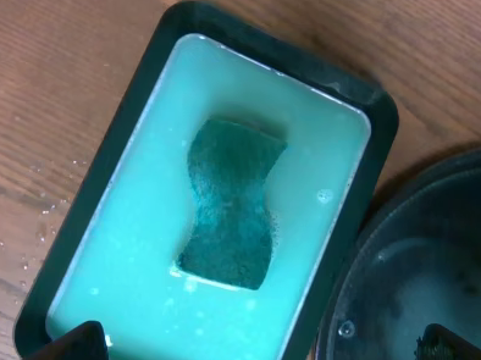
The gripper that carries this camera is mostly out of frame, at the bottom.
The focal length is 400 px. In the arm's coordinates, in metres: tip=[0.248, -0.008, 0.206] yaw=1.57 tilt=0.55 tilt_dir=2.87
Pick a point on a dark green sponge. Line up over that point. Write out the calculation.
Dark green sponge: pixel (233, 153)
Spot straight below the gripper: (216, 271)
Offset right in the picture ~ 0.011 m
Offset up in the picture ~ 0.085 m
Picture right, in the arm's axes = (cos(yaw), sin(yaw)) = (cos(1.57), sin(1.57)) = (0.001, 1.000)
Picture up, in the arm's axes = (-sin(yaw), cos(yaw)) = (-1.000, 0.001)
Move = offset right * picture right + offset up * picture up = 0.011 * (0.001, 1.000) + 0.085 * (-1.000, 0.001) = (-0.085, 0.011) m
Goal = tip + move = (0.248, -0.008) + (-0.085, 0.011) = (0.163, 0.003) m
Distance to move = sqrt((-0.085)**2 + 0.011**2) = 0.086 m
Lined up before moving (within 0.02 m)? 0.086 >= 0.02, so no
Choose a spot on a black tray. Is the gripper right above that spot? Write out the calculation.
Black tray: pixel (446, 266)
Spot straight below the gripper: (216, 271)
Offset right in the picture ~ 0.194 m
Offset up in the picture ~ 0.002 m
Picture right, in the arm's axes = (cos(yaw), sin(yaw)) = (cos(1.57), sin(1.57)) = (0.001, 1.000)
Picture up, in the arm's axes = (-sin(yaw), cos(yaw)) = (-1.000, 0.001)
Move = offset right * picture right + offset up * picture up = 0.194 * (0.001, 1.000) + 0.002 * (-1.000, 0.001) = (-0.002, 0.194) m
Goal = tip + move = (0.248, -0.008) + (-0.002, 0.194) = (0.246, 0.186) m
Distance to move = sqrt((-0.002)**2 + 0.194**2) = 0.194 m
Lined up (within 0.02 m)? 0.194 >= 0.02, so no
